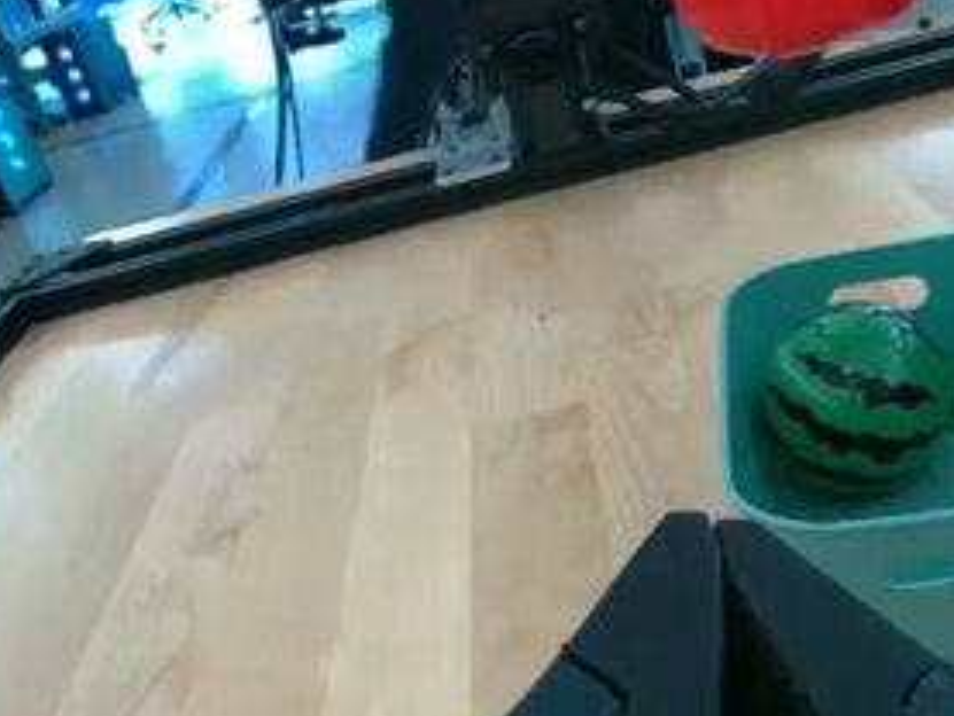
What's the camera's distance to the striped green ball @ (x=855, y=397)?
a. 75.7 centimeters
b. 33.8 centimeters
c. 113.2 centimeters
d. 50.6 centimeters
b
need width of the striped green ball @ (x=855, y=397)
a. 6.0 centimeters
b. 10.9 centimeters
a
